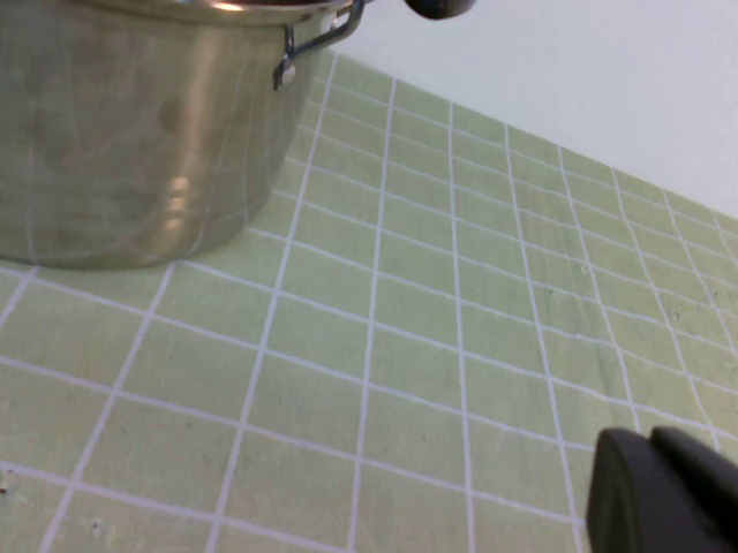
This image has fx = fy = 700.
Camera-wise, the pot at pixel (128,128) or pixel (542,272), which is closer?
The pot at pixel (128,128).
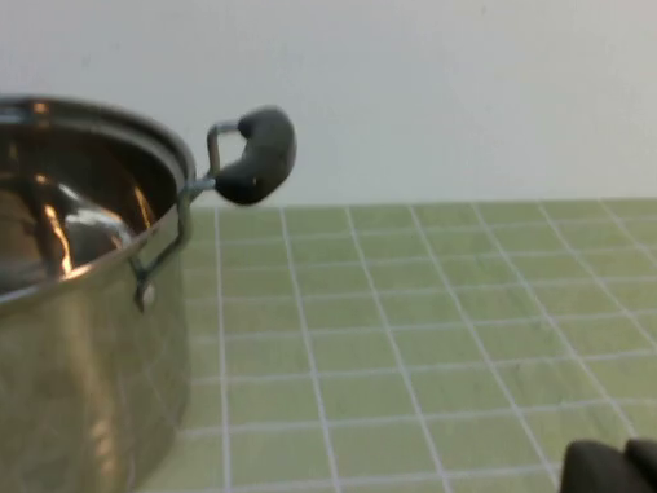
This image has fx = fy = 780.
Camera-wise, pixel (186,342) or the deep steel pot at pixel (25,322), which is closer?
The deep steel pot at pixel (25,322).
